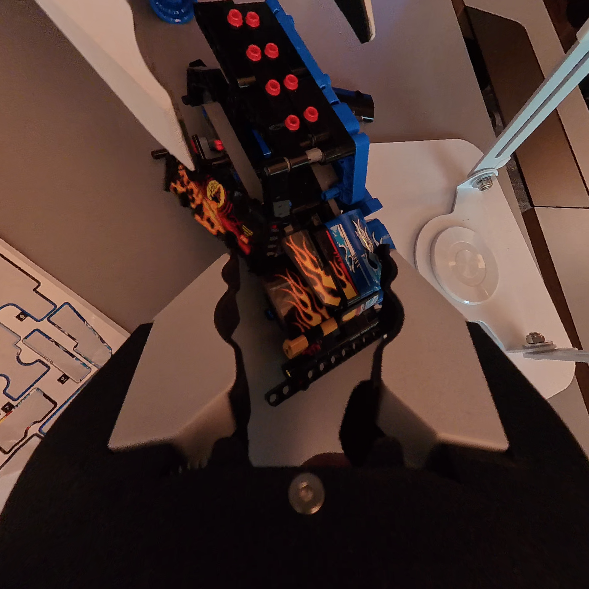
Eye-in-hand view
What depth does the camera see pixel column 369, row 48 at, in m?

0.27 m

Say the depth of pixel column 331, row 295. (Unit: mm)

134 mm

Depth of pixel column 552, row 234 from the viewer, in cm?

28 cm

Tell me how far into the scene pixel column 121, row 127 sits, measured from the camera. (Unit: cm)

19 cm

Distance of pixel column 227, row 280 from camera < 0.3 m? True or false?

true

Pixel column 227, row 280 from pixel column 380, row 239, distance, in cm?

8 cm

